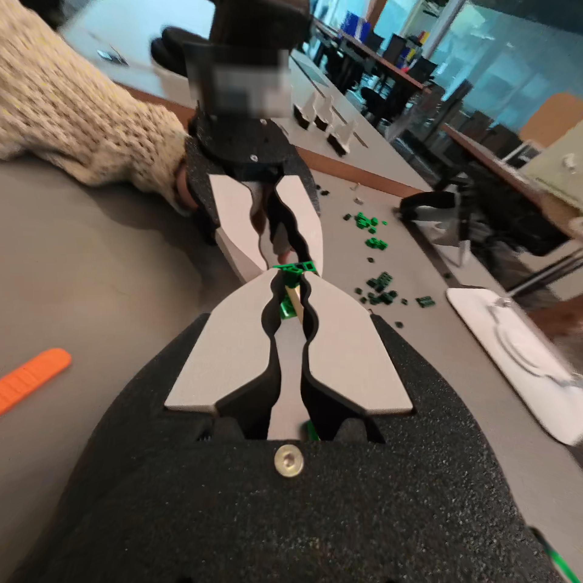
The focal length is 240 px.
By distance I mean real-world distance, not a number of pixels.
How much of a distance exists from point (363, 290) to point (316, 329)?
0.243m

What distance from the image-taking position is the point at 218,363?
7.4 centimetres

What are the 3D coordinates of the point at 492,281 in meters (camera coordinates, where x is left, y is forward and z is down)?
(-0.415, 0.504, -0.020)

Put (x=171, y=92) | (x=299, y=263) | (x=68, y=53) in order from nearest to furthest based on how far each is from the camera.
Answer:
(x=299, y=263) → (x=68, y=53) → (x=171, y=92)

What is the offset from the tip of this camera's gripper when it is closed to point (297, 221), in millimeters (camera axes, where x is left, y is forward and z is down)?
(-4, 39, -43)

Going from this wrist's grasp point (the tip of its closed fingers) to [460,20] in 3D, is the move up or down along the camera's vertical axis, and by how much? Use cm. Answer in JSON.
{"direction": "up", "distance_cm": 427.5}

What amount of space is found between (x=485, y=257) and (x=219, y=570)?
9.450ft

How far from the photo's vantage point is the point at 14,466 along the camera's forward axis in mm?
119

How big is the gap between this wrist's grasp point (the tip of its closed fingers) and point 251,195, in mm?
72

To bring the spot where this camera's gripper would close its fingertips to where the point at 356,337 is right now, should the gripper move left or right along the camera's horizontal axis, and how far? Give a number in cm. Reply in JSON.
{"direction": "right", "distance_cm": 2.2}

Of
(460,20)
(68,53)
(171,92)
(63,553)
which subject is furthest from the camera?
(460,20)

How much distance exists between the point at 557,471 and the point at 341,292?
0.352 metres

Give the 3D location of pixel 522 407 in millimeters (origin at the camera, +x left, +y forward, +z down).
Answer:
(-282, 298, 142)

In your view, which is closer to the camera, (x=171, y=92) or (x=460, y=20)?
(x=171, y=92)

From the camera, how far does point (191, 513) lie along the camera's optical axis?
43 millimetres

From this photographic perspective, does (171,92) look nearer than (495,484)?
No

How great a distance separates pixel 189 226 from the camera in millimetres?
262

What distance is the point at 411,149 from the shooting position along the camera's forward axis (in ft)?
15.174

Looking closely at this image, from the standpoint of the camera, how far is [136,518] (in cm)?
4.2

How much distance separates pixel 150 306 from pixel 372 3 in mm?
5620

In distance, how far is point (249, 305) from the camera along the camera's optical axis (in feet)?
0.324

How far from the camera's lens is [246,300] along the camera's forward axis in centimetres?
10.2

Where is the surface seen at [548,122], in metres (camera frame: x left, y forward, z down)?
(-1.398, 1.328, -0.918)

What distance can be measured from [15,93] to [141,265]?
16.9cm

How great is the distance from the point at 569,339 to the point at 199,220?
10.901 feet

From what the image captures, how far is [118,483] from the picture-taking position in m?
0.049

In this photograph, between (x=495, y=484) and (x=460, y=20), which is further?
(x=460, y=20)
